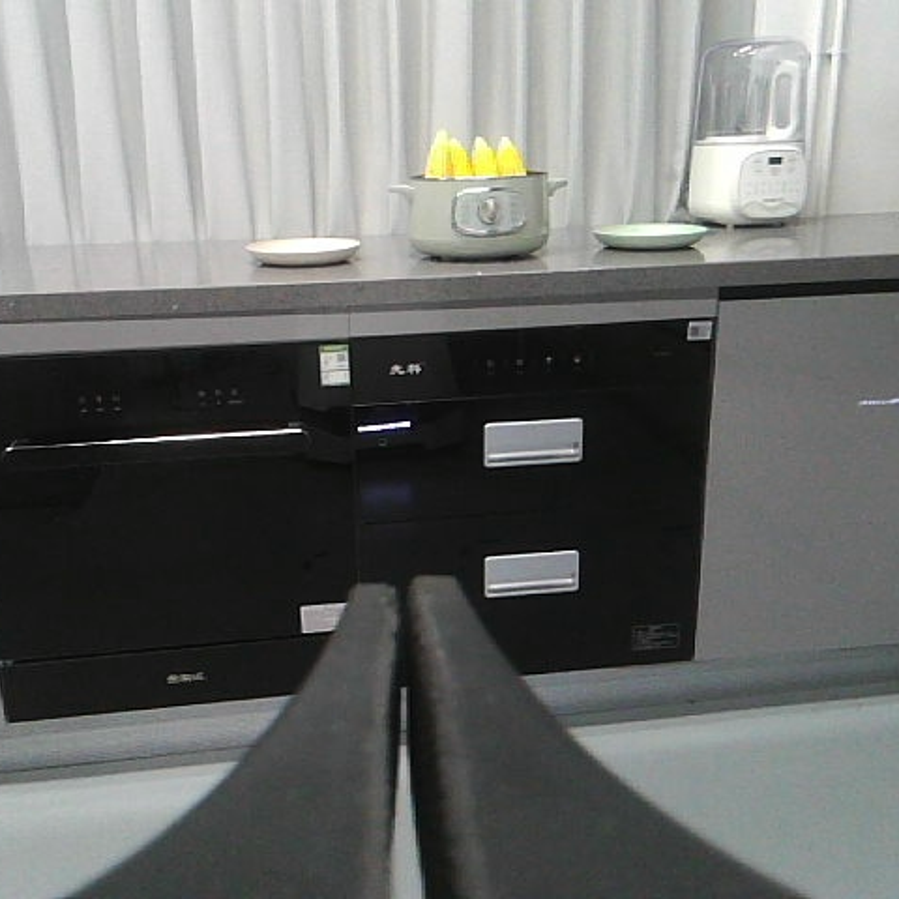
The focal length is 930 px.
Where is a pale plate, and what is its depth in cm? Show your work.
Location: (294, 251)
Endpoints: (250, 251), (354, 251)
Apparent size = 354 - 250 = 104 px
Physical size: about 17.3 cm
Depth = focal length * physical size / apparent size = 930 * 17.3 / 104 = 154.7 cm
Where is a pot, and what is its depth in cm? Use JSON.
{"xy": [461, 216], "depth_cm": 148.1}
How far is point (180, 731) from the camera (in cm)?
159.5
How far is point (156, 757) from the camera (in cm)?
160.5
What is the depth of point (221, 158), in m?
1.92
